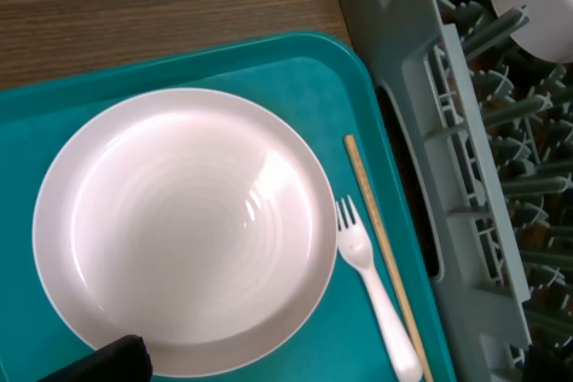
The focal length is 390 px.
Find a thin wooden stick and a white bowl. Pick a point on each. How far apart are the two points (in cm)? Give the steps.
Thin wooden stick: at (351, 144), depth ~ 29.3 cm
White bowl: at (184, 221), depth ~ 26.5 cm
Offset across the image ~ 12.7 cm
Depth offset = 29.3 - 26.5 = 2.8 cm
Straight-line distance = sqrt(offset across the image**2 + depth offset**2) = sqrt(12.7**2 + 2.8**2) = 13.0 cm
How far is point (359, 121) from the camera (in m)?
0.295
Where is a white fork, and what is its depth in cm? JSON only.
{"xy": [356, 249], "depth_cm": 29.3}
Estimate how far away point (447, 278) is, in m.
0.286
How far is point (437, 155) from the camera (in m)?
0.256
